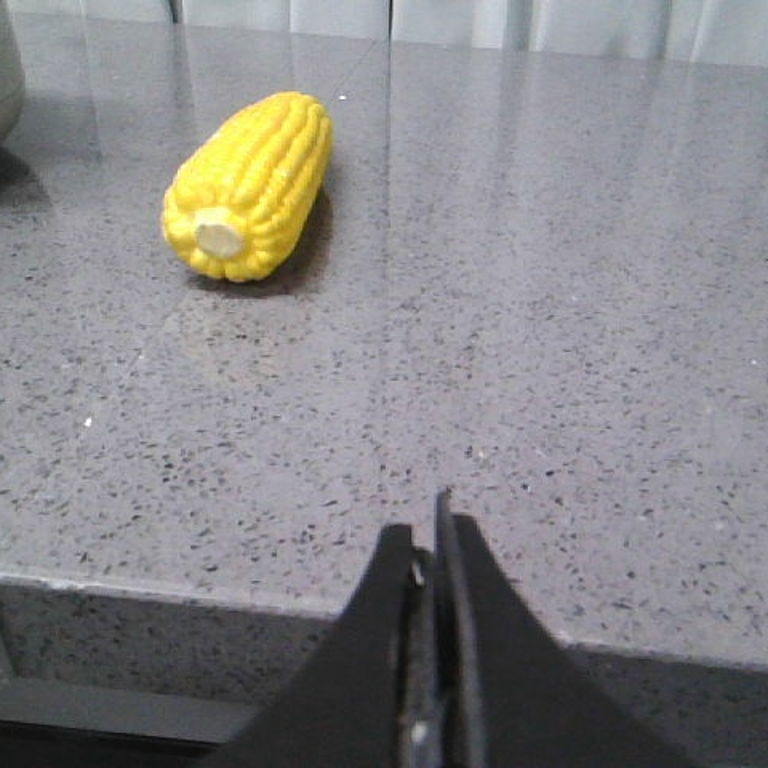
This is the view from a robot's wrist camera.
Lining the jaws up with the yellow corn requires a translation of 2.6 in left and 1.1 in up.
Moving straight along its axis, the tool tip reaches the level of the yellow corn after 7.3 in.
